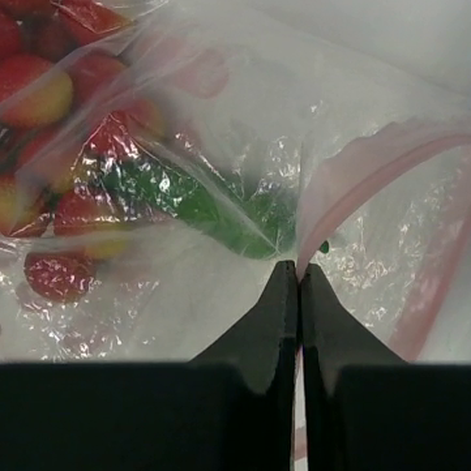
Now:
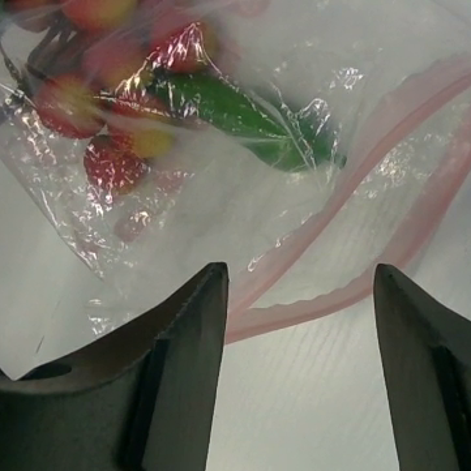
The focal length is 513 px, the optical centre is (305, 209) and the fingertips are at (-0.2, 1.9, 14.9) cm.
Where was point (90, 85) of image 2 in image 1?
[23, 185]
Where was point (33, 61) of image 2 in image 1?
out of view
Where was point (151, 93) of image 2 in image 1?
[96, 189]
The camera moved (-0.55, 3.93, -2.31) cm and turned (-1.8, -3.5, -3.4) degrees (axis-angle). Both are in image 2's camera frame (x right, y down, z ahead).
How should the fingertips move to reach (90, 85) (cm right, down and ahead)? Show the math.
Same point in image 1: (23, 185)
Lens distortion: small
With the camera's turn undone = (23, 185) rotated by (1.8, 3.5, 3.4) degrees = (64, 154)
Parallax in y = 154 - 85 = 69 px
Pixels from centre = 154 - 209 = -55 px
Depth = (focal length · move down - pixels from centre · move ahead) / parallax = (513 · 3.93 - (-55) · (-2.31)) / 69 = (2016.09 - 127.05) / 69 = 1889.04 / 69 = 27.4 cm
Right of the camera = (x - centre x) · depth / focal length = (90 - 305) · 27.4 / 513 = -11.5 cm
Down from the camera = (y - centre y) · depth / focal length = (85 - 209) · 27.4 / 513 = -6.6 cm
From the fingertips = (right, down, depth) - fingertips = (-11.5, -6.6, 27.4) - (-0.2, 1.9, 14.9) = (-11.3, -8.5, 12.5) cm
Would the fingertips close on that exact spot? no
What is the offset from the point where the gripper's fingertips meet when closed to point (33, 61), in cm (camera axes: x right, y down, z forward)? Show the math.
Same point in image 1: out of view, so can't triangulate
Depth ≈ 27.4 cm
Right of the camera ≈ -14.7 cm
Down from the camera ≈ -8.0 cm
From the fingertips = (right, down, depth) - fingertips = (-14.7, -8.0, 27.4) - (-0.2, 1.9, 14.9) = (-14.5, -9.9, 12.5) cm
Would the fingertips close on that exact spot? no
